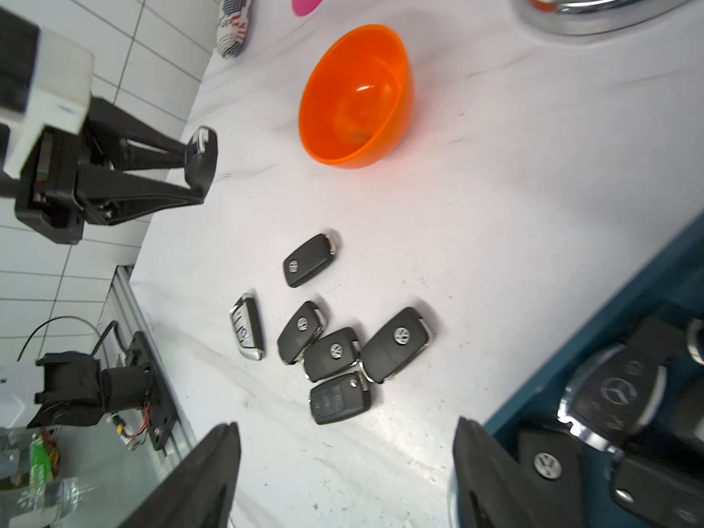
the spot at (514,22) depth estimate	249 millimeters
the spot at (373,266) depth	295 millimeters
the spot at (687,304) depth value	173 millimeters
